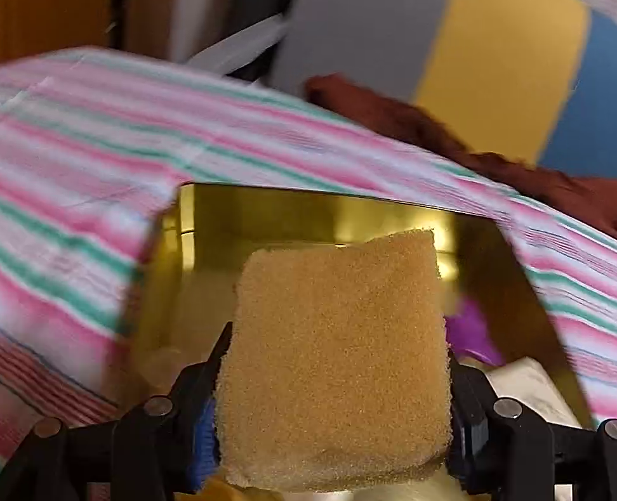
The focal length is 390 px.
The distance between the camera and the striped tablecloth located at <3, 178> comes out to 11.8 inches.
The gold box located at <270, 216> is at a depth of 12.0 inches.
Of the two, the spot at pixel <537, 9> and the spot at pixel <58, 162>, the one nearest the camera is the spot at pixel <58, 162>.
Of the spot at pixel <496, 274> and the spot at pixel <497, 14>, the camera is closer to the spot at pixel <496, 274>.
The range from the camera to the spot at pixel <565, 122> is 33.2 inches.
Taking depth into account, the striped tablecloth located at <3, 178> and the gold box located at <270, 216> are 11.2 inches apart.
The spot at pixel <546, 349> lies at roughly 9.7 inches from the camera.
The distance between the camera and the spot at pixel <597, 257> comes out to 16.9 inches.
